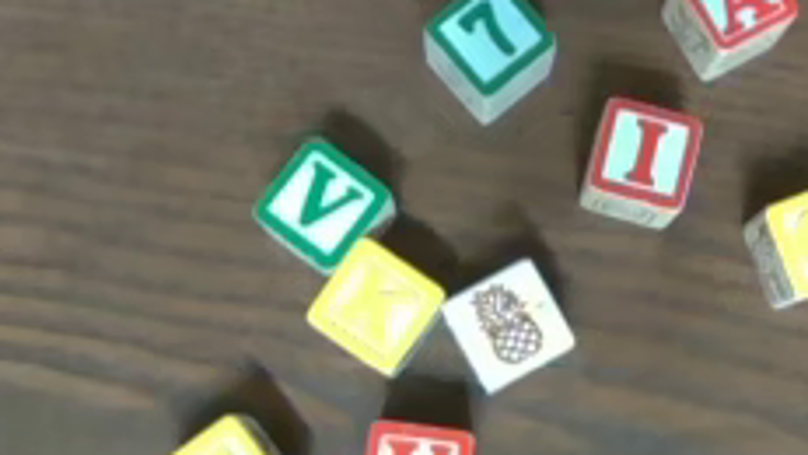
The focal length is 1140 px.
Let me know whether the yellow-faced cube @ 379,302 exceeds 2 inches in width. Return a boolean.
False
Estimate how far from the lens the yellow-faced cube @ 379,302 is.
13.1 inches.
